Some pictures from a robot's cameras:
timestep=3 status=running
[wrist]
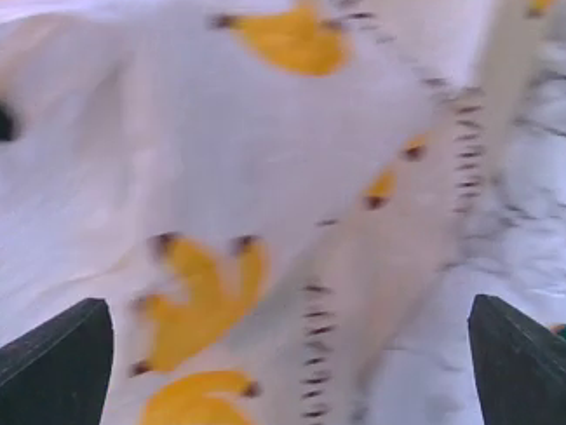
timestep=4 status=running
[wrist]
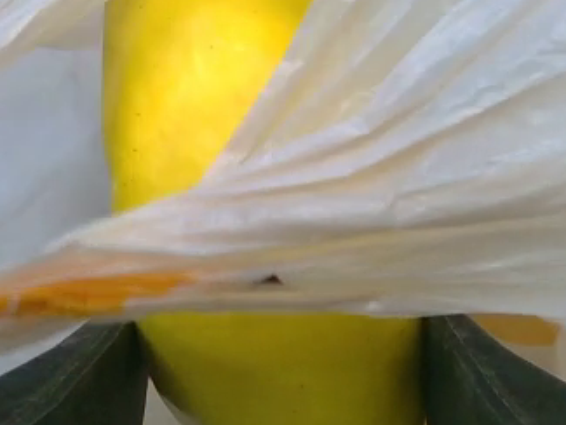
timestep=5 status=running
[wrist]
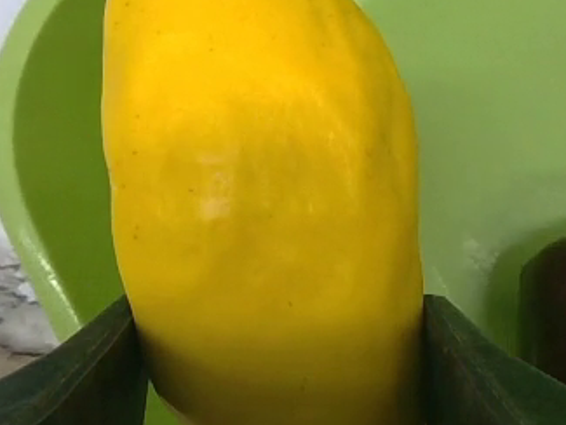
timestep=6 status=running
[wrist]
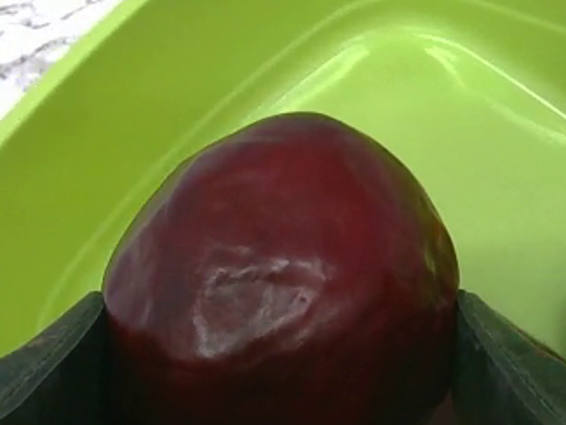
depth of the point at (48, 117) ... 0.24m
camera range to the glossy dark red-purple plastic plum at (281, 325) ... 0.11m
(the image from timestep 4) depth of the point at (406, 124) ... 0.12m
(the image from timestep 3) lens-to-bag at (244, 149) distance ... 0.20m
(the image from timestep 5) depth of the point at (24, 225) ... 0.18m
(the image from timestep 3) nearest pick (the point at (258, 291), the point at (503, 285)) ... the point at (258, 291)
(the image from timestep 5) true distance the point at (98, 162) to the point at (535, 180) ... 0.15m
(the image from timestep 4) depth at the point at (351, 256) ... 0.11m
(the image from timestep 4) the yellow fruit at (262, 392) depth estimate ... 0.12m
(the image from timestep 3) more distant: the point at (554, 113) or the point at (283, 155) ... the point at (554, 113)
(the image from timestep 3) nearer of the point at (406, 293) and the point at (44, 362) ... the point at (44, 362)
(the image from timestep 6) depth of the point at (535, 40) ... 0.27m
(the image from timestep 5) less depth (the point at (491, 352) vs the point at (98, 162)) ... the point at (491, 352)
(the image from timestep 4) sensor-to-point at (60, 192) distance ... 0.31m
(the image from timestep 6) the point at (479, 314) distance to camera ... 0.13m
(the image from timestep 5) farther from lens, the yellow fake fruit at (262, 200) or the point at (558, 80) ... the point at (558, 80)
